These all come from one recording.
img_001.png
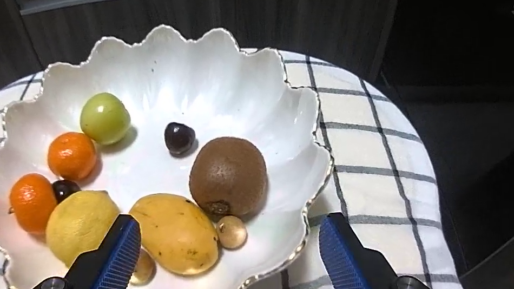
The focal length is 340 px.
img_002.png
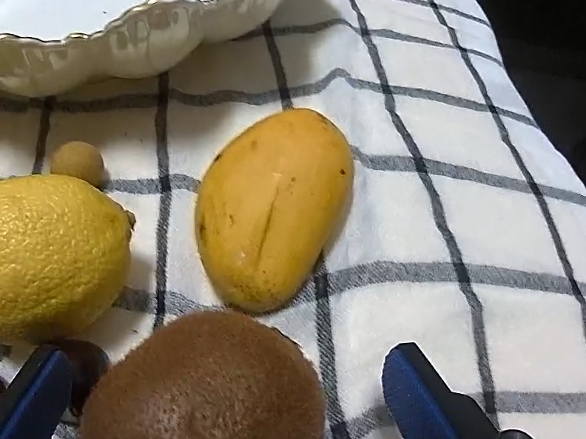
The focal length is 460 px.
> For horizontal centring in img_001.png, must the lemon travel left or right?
Right
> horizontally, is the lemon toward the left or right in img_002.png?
Left
